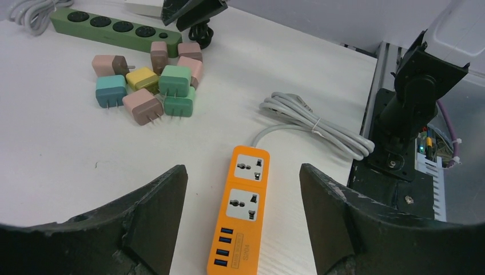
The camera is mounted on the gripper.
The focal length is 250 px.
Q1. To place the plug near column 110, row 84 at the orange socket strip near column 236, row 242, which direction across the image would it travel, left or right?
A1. right

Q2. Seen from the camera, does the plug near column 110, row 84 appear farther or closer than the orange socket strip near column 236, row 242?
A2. farther

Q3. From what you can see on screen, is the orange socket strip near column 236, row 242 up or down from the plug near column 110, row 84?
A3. down

